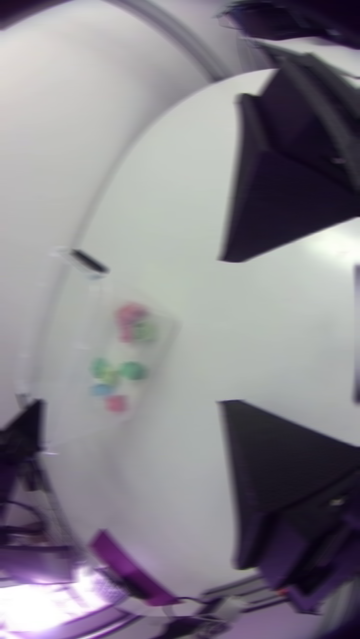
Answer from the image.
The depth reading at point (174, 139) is 16.6 inches.
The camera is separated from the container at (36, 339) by 14.2 inches.
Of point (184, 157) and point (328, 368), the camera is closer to point (328, 368).
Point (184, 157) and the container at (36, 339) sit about 19.0 inches from each other.
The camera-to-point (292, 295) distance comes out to 10.0 inches.
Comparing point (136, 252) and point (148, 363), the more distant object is point (136, 252).
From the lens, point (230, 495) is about 10.6 inches away.
